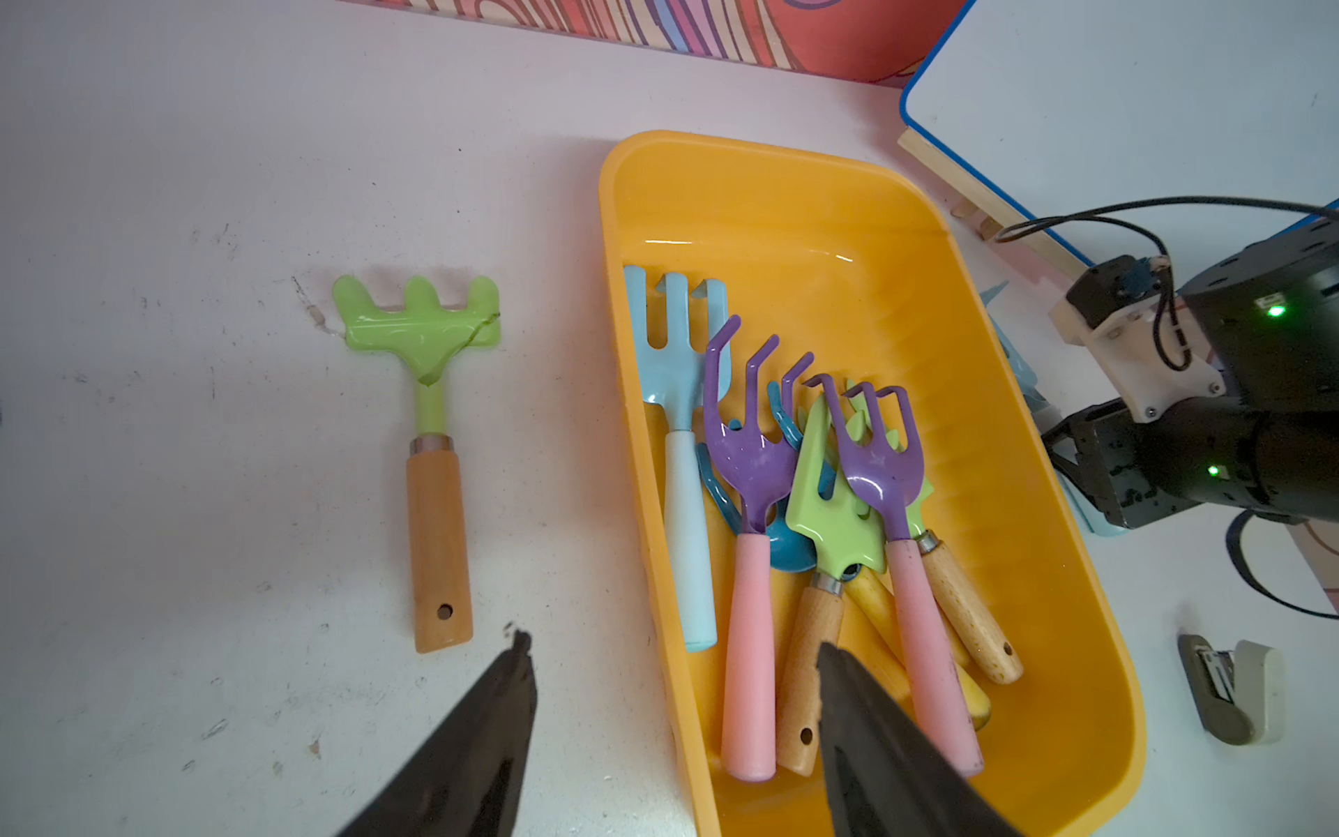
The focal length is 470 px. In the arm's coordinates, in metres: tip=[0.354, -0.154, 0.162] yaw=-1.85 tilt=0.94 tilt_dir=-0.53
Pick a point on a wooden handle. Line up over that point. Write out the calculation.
Wooden handle: pixel (443, 614)
Spot straight below the gripper: (571, 656)
Offset right in the picture ≈ -0.057 m
Offset up in the picture ≈ 0.016 m
Picture right, in the arm's axes = (cos(yaw), sin(yaw)) = (cos(-1.85), sin(-1.85)) = (-0.276, -0.961)
Picture up, in the arm's axes = (-sin(yaw), cos(yaw)) = (0.961, -0.276)
Move = offset right · picture right + offset up · picture up = -0.057 · (-0.276, -0.961) + 0.016 · (0.961, -0.276) = (0.031, 0.050) m
New position = tip + move = (0.354, -0.154) + (0.031, 0.050) = (0.385, -0.104) m
Distance to move = √(0.031² + 0.050²) = 0.059 m
Lined up before moving (within 0.02 m)? 0.059 ≥ 0.02, so no
